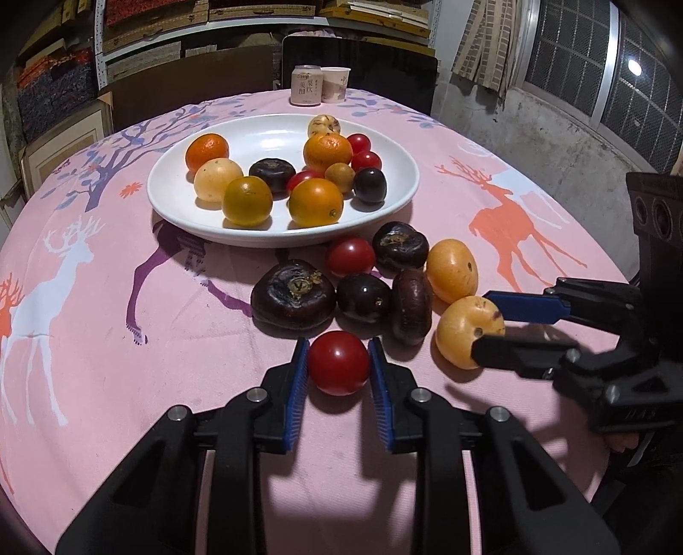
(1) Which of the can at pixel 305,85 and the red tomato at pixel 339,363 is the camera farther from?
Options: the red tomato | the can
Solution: the can
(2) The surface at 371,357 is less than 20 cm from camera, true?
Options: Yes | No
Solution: Yes
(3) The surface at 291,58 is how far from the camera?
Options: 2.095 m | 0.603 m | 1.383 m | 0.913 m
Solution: 0.913 m
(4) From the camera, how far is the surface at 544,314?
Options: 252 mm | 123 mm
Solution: 123 mm
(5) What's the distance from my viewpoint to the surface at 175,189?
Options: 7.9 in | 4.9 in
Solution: 7.9 in
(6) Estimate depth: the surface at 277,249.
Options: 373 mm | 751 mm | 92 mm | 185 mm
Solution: 185 mm
